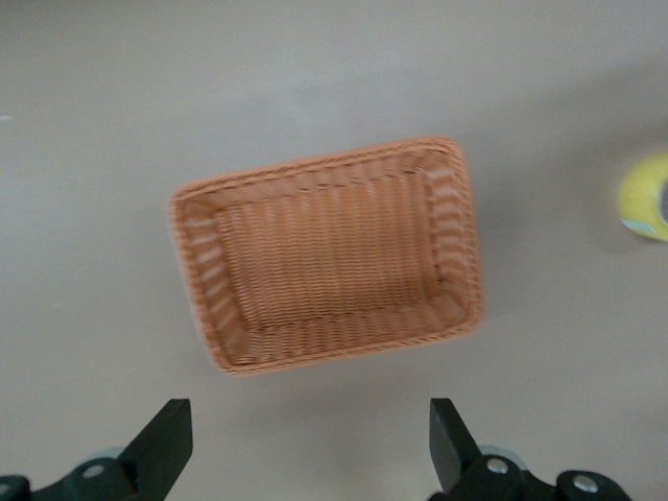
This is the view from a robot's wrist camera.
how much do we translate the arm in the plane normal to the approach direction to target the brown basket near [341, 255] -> right by 0.6 in; up by 1.1 in
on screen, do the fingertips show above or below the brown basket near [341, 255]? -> below
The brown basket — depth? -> 21.3 in
